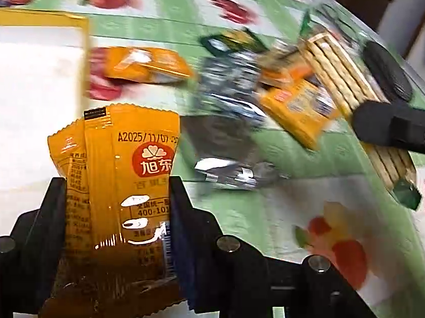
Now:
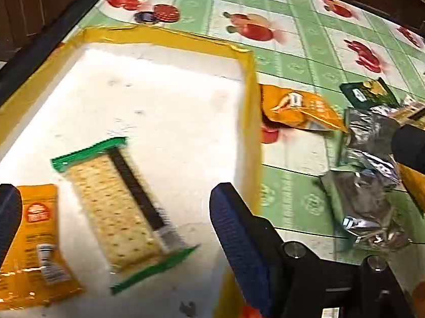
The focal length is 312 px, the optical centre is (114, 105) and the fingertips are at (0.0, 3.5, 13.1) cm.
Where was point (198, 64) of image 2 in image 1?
[40, 37]
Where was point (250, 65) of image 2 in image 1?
[87, 30]
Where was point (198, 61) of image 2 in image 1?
[40, 34]
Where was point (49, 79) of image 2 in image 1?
out of view
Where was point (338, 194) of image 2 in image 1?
[189, 139]
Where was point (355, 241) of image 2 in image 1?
[213, 182]
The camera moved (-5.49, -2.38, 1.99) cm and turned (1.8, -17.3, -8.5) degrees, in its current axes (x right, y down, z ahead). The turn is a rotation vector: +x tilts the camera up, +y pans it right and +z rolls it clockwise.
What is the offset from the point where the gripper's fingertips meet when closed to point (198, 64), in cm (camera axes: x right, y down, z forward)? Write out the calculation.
Same point in image 1: (40, 37)
Lens distortion: too large to triangulate
Depth ≈ 31.2 cm
Right of the camera ≈ 8.6 cm
Down from the camera ≈ -4.2 cm
From the fingertips = (right, down, depth) - fingertips = (8.6, -4.2, 31.2) - (0.0, 3.5, 13.1) = (8.6, -7.7, 18.1) cm
Between the fingers? no
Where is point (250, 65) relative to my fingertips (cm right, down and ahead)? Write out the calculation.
Same point in image 1: (87, 30)
Lens distortion: too large to triangulate
Depth ≈ 27.5 cm
Right of the camera ≈ 12.9 cm
Down from the camera ≈ -3.8 cm
From the fingertips = (right, down, depth) - fingertips = (12.9, -3.8, 27.5) - (0.0, 3.5, 13.1) = (12.9, -7.3, 14.4) cm
Between the fingers? no
